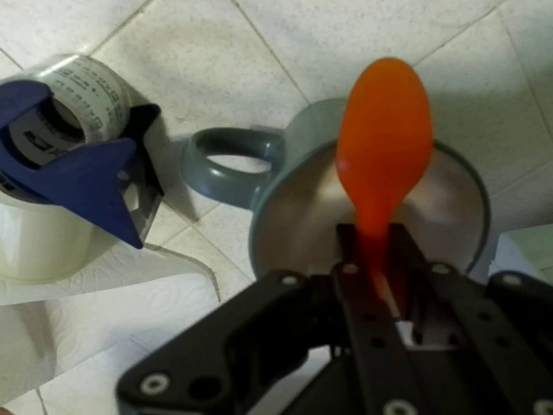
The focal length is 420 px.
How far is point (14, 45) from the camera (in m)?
0.21
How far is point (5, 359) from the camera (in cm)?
26.5
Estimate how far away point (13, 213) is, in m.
0.20
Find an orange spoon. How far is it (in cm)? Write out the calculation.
Position in the image: (385, 140)
Endpoints: (337, 174), (410, 189)
Apparent size = sqrt((410 - 337)**2 + (189 - 174)**2) = 75 px
Physical size ~ 2.7 cm
Distance from the camera = focal length * physical size / apparent size = 420 * 2.7 / 75 = 15.1 cm
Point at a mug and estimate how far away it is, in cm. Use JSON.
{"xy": [300, 153], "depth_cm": 16.0}
